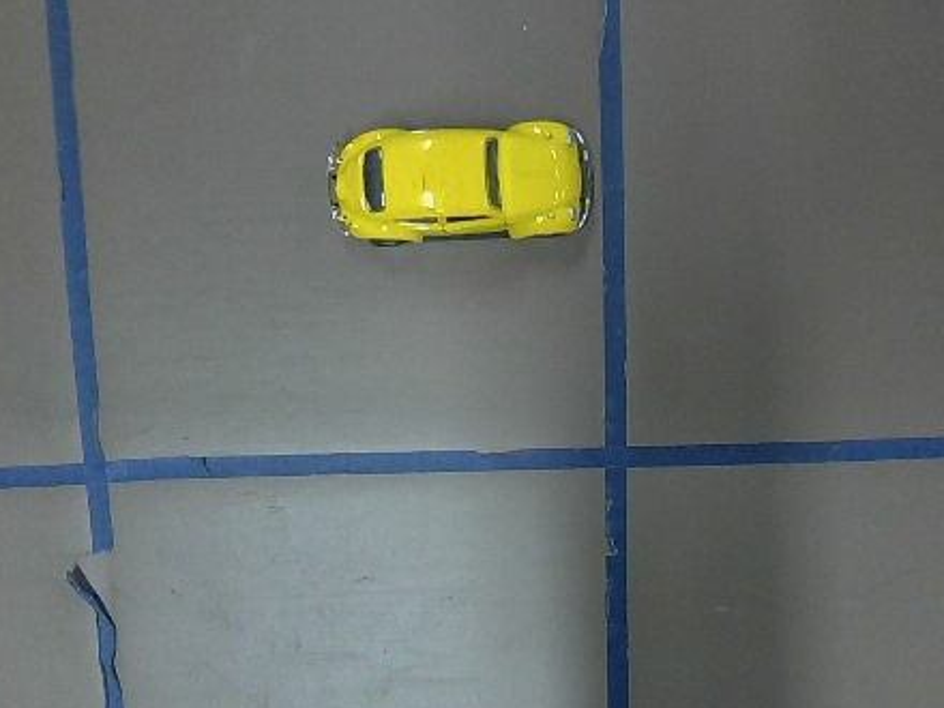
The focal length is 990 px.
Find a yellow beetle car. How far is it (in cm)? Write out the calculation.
Pixel: (520, 181)
Endpoints: (328, 190), (590, 175)
Apparent size = sqrt((590 - 328)^2 + (190 - 175)^2) = 262 px
Actual size ≈ 11.3 cm
Depth = focal length * actual size / apparent size = 990 * 11.3 / 262 = 42.7 cm
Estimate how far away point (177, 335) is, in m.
0.453
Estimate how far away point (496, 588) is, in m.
0.471
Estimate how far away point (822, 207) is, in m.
0.448
